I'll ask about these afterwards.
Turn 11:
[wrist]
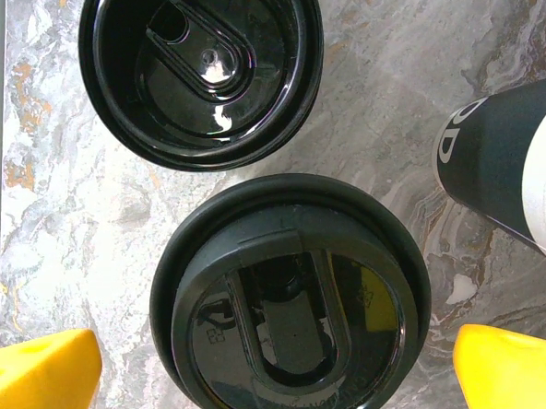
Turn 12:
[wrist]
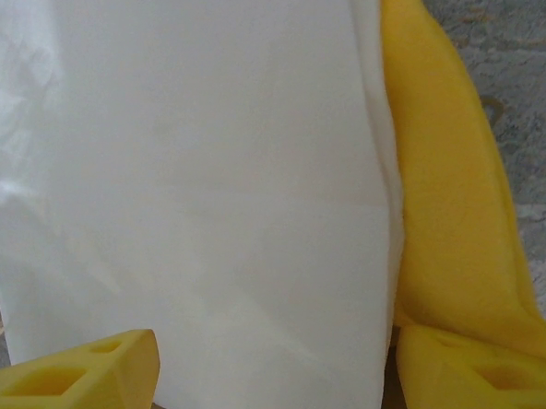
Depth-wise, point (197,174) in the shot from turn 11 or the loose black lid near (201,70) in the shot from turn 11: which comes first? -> loose black lid near (201,70) in the shot from turn 11
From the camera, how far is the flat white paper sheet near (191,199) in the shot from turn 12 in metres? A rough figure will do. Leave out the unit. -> 0.13
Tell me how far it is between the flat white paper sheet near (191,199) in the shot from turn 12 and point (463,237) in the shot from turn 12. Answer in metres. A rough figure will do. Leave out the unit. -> 0.08
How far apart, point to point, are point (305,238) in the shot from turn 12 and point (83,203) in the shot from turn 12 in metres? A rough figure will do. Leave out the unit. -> 0.10
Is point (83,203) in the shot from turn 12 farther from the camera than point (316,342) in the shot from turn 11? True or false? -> true
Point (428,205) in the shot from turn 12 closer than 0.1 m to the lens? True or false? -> true
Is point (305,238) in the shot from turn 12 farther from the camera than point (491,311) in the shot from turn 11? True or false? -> false
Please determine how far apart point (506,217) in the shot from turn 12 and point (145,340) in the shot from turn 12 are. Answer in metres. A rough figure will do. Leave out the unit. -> 0.09
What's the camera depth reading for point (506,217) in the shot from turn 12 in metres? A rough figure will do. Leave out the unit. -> 0.08
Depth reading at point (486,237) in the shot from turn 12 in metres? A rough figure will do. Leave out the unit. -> 0.08
